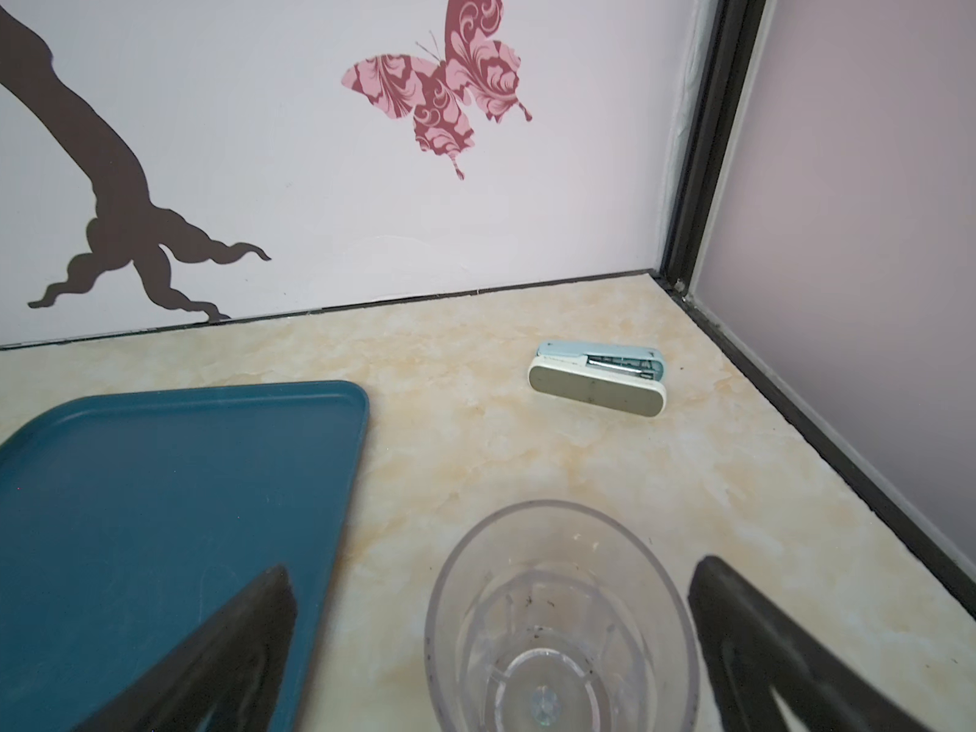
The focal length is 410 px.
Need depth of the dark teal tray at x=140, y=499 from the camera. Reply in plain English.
11.0 inches from the camera.
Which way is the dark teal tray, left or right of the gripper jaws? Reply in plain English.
Left!
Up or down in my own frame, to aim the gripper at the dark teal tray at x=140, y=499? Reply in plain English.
Shift down.
